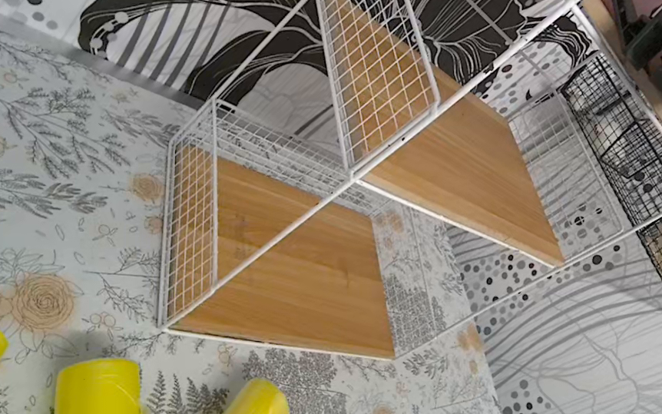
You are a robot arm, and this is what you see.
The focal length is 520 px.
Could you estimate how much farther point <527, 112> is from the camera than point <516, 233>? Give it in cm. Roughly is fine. 36 cm
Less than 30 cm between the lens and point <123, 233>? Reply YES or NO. NO
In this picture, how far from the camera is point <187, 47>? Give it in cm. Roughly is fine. 61 cm
